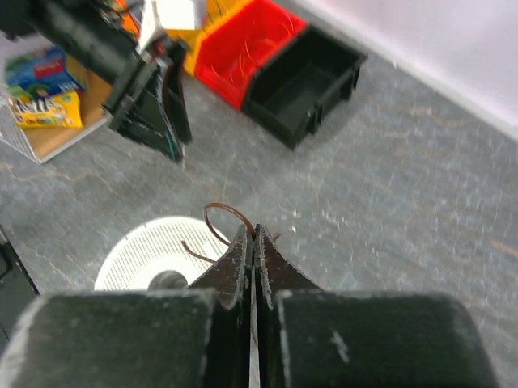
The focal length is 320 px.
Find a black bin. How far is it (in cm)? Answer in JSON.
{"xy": [313, 73], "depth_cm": 58.0}
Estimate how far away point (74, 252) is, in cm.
50.2
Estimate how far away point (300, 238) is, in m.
0.471
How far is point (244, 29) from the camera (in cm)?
59.2
